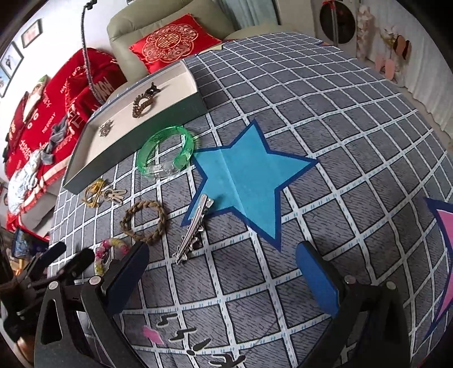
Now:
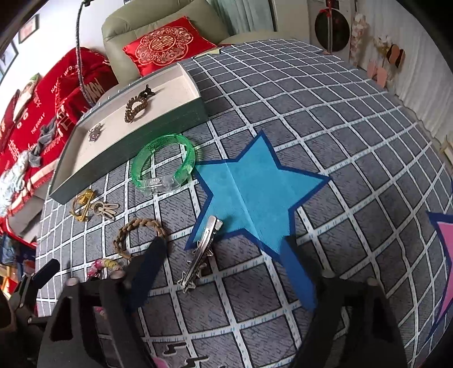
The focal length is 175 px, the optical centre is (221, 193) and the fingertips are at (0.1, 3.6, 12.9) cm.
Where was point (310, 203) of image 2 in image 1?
[296, 183]
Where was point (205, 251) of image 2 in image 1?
[196, 228]
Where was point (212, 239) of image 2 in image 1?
[203, 217]
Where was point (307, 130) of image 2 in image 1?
[298, 117]
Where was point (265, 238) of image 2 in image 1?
[251, 215]
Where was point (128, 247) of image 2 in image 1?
[133, 227]
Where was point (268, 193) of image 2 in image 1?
[256, 175]
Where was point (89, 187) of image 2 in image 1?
[100, 177]
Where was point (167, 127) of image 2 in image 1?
[169, 120]
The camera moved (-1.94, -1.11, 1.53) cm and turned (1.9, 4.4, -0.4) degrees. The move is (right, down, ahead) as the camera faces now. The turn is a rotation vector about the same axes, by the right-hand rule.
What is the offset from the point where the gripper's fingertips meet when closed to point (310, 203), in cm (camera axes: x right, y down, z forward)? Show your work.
Same point in image 1: (296, 183)
Lens distortion: too large to triangulate
Estimated depth: about 13.0 cm
Right of the camera: about 7.2 cm
Down from the camera: about 0.8 cm
Offset = (right, down, depth) - fingertips = (7.2, 0.8, 13.0) - (0.1, 3.6, 12.9) = (7.1, -2.8, 0.1) cm
Between the fingers? no
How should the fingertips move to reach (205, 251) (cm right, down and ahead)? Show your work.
Same point in image 1: (196, 228)
Lens distortion: small
Without the rotation = (196, 228) rotated by (-1.9, -4.4, 0.4) degrees = (182, 234)
Parallax in x = 182 - 205 = -23 px
Pixels from centre = 182 - 221 = -39 px
Depth = (focal length * move right - pixels from centre * move ahead) / parallax = (175 * (-1.94) - (-39) * 1.53) / (-23) = (-339.5 - (-59.67)) / (-23) = -279.83 / (-23) = 12.2 cm
Right of the camera: about -1.2 cm
Down from the camera: about 4.3 cm
Offset = (right, down, depth) - fingertips = (-1.2, 4.3, 12.2) - (0.1, 3.6, 12.9) = (-1.3, 0.7, -0.7) cm
Between the fingers? yes
